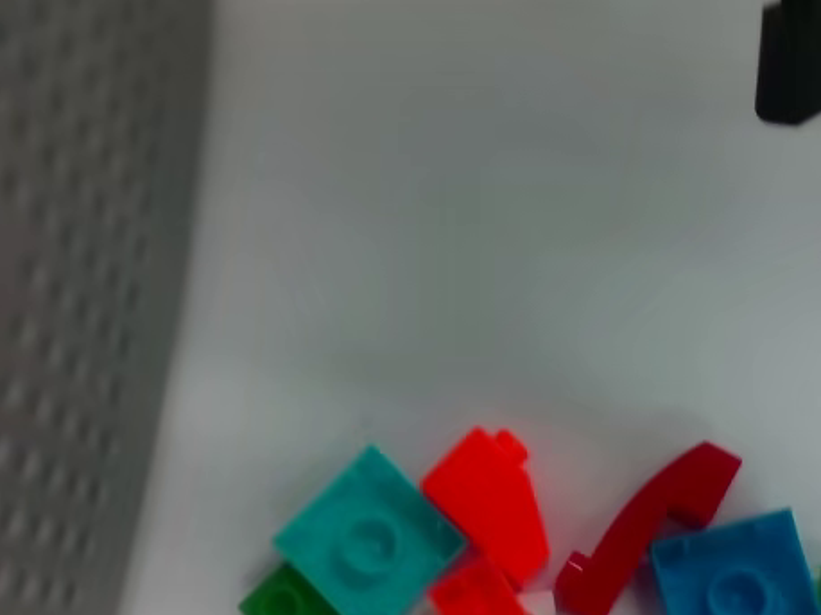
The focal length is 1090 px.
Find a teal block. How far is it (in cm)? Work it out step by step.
Pixel: (370, 542)
Edges: (321, 493), (421, 596)
Size in the image = sqrt((421 - 321)^2 + (596 - 493)^2) = 144 px
Physical size: about 3.2 cm
Distance from the camera = focal length * physical size / size in the image = 1090 * 3.2 / 144 = 24.2 cm
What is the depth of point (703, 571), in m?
0.237
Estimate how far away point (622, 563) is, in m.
0.239
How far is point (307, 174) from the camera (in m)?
0.268
